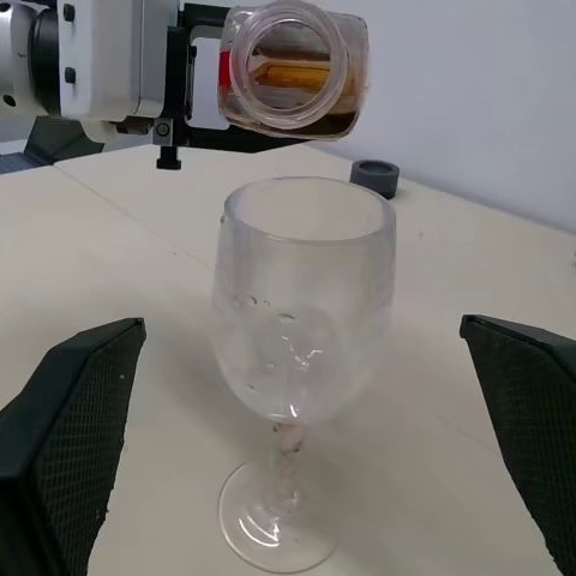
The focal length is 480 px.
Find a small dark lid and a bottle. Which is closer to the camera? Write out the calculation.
Small dark lid: at (376, 174), depth ~ 65.3 cm
Bottle: at (293, 57), depth ~ 17.2 cm
Comparison: 17.2 < 65.3
Closer to the camera: bottle
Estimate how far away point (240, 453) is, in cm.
28.4
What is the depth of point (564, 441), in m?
0.070
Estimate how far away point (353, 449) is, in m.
0.288
